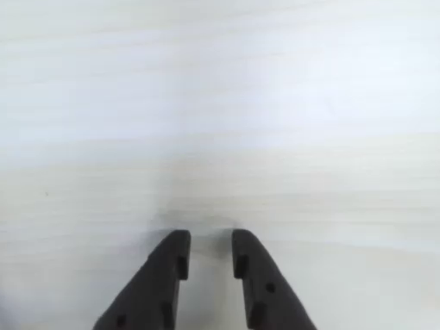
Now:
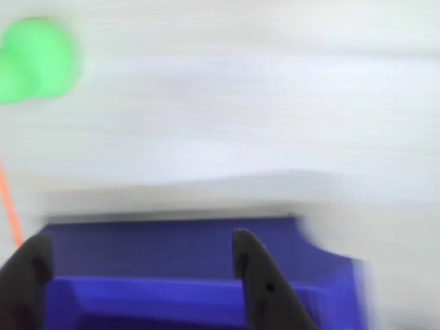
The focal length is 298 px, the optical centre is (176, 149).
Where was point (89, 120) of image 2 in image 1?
out of view
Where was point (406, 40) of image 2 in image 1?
out of view
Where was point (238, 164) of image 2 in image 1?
out of view
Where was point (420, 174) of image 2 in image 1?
[88, 73]
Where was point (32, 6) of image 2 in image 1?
out of view
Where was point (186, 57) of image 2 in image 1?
out of view
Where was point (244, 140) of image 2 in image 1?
out of view
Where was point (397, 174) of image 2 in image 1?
[56, 80]
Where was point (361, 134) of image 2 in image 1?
out of view
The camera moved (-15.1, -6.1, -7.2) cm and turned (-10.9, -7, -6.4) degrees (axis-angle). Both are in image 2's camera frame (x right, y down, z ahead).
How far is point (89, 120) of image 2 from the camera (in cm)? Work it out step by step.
Match in image 1: out of view, so can't triangulate
Depth ≈ 21.5 cm
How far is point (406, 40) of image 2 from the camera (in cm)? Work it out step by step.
Match in image 1: out of view, so can't triangulate
Depth ≈ 14.9 cm
